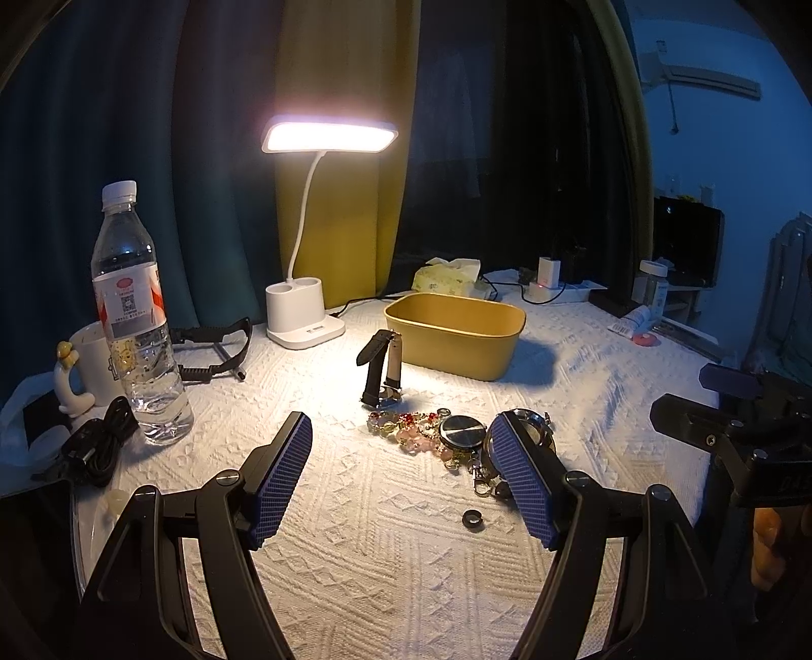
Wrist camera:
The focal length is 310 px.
Left/right direction to push the tan oval bin seen at (x=469, y=337) to the white desk lamp: left.
In this picture, the tan oval bin seen at (x=469, y=337) is positioned, with respect to the black-strapped watch, to the right.
